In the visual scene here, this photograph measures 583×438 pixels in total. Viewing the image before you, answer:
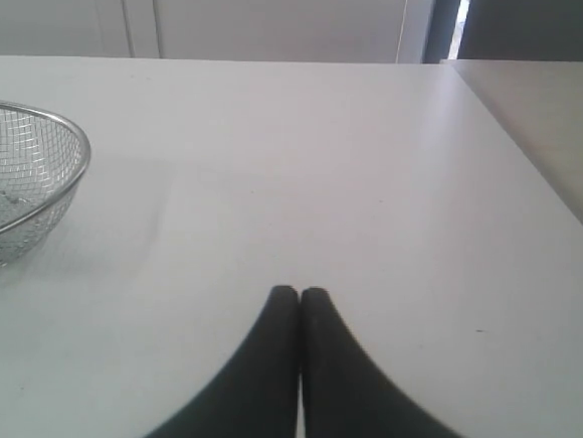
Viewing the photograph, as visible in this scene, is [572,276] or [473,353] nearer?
[473,353]

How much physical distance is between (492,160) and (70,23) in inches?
36.86

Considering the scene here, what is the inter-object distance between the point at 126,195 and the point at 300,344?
375mm

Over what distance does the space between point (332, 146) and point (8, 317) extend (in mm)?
327

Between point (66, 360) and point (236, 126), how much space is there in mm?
317

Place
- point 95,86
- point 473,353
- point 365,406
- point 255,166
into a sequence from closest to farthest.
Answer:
1. point 365,406
2. point 473,353
3. point 255,166
4. point 95,86

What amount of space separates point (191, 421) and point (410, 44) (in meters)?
1.196

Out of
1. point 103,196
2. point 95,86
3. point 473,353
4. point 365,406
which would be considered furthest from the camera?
point 95,86

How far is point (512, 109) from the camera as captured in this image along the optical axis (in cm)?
61.5

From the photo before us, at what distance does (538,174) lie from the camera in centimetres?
49.0

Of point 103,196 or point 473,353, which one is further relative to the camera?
point 103,196

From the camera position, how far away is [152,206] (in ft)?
1.405

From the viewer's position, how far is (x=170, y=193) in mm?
445

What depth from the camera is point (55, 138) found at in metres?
0.411

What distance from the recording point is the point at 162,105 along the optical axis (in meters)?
0.587

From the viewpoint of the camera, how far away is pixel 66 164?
15.53 inches

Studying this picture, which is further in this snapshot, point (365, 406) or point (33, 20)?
point (33, 20)

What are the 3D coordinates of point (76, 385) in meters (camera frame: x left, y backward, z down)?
(0.122, -0.292, 0.094)

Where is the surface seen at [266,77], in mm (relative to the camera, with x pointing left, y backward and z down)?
(34, -669, -194)

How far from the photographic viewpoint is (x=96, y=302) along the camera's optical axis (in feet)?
1.122

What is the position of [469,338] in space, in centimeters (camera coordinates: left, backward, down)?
(-11.5, -32.5, 7.7)

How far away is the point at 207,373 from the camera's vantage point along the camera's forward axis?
0.984 feet

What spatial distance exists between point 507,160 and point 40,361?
44.8cm
